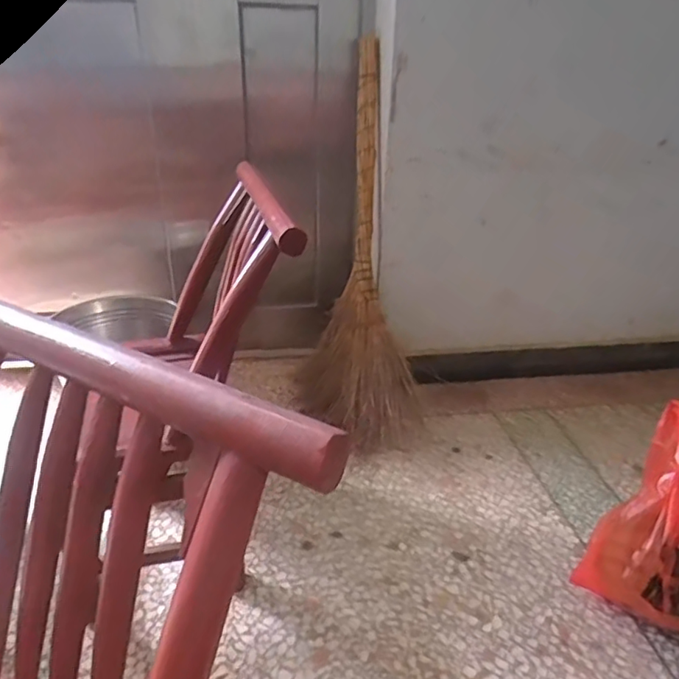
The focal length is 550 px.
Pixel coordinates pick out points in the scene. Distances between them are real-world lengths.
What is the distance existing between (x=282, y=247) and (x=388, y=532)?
654mm

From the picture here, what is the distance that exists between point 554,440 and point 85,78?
1.45 m

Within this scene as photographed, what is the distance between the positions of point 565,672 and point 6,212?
1.63m

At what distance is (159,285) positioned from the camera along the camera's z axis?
5.445 ft

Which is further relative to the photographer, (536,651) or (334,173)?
(334,173)

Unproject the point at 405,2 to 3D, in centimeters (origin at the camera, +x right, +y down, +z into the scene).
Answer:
(13.0, -66.4, 109.1)

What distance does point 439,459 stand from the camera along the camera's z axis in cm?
125.5

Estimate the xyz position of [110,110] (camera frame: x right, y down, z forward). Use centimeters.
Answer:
(-59.2, -59.2, 142.9)

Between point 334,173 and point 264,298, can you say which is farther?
point 264,298

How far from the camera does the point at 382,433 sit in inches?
49.48

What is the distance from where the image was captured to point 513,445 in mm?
1313

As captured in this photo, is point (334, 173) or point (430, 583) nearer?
point (430, 583)

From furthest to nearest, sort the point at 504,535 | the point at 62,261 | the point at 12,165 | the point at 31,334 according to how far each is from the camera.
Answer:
the point at 62,261, the point at 12,165, the point at 504,535, the point at 31,334

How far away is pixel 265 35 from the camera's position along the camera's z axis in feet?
4.14

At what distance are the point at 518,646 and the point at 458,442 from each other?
495 millimetres

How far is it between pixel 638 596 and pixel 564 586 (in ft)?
0.46

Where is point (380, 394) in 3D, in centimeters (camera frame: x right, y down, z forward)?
(9.2, 12.4, 125.1)

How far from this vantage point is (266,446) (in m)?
0.33

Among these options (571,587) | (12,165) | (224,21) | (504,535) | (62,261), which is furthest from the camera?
(62,261)

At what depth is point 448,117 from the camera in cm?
114.9

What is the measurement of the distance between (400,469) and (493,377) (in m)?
0.45

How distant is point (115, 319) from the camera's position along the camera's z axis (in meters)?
1.31

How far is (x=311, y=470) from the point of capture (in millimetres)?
318
